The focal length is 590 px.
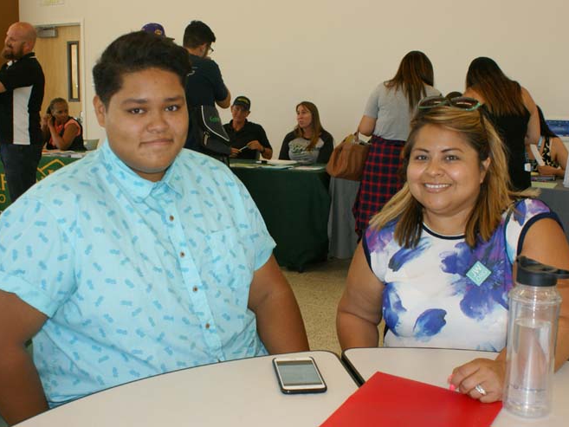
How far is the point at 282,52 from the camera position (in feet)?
20.4

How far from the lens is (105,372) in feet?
4.00

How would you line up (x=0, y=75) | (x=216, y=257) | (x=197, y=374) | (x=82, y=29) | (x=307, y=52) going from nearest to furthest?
(x=197, y=374), (x=216, y=257), (x=0, y=75), (x=307, y=52), (x=82, y=29)

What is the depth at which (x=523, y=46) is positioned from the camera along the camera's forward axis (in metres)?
5.07

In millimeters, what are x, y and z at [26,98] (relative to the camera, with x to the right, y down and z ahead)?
(-1746, -779, 3973)

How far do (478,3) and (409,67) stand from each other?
197 centimetres

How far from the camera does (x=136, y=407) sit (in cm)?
94

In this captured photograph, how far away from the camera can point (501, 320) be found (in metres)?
1.38

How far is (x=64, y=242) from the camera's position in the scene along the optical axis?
117cm

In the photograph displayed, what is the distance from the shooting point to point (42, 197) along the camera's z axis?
117 cm

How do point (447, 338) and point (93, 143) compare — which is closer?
point (447, 338)

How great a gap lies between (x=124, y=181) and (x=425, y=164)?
76 centimetres

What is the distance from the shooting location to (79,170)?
129 centimetres

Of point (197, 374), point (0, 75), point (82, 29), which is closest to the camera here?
point (197, 374)

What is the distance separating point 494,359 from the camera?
3.70 ft

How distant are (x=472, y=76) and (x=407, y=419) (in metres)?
2.81

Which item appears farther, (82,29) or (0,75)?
(82,29)

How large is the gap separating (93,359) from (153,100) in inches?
22.5

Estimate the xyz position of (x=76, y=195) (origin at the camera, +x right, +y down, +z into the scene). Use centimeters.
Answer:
(-43, -4, 121)

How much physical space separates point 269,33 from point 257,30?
0.16m

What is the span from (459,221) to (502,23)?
4247 millimetres

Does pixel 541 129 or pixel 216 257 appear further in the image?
pixel 541 129

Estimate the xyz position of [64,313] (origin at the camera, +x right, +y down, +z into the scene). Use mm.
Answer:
(-452, 207, 1208)
